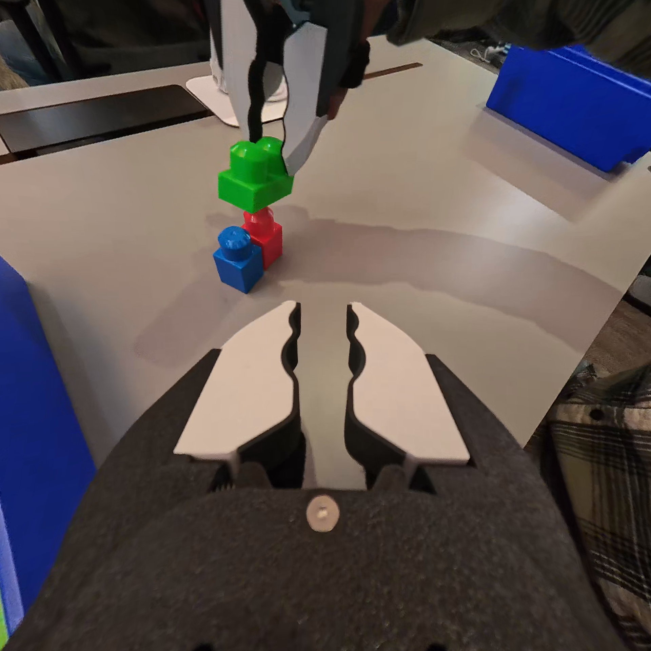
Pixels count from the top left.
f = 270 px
Compared with the spot at pixel column 330, row 144, is the spot at pixel column 562, row 444 farther from the camera?
Answer: No.
Tell me how far into the scene the spot at pixel column 583, row 350 sits, measured from the camera. Measure in meters. No need to be exact.
Answer: 0.29 m.
Let me check the distance from the spot at pixel column 148, row 99 to the spot at pixel column 428, row 136. Measure in meters. No need to be exact.
Answer: 0.46 m.
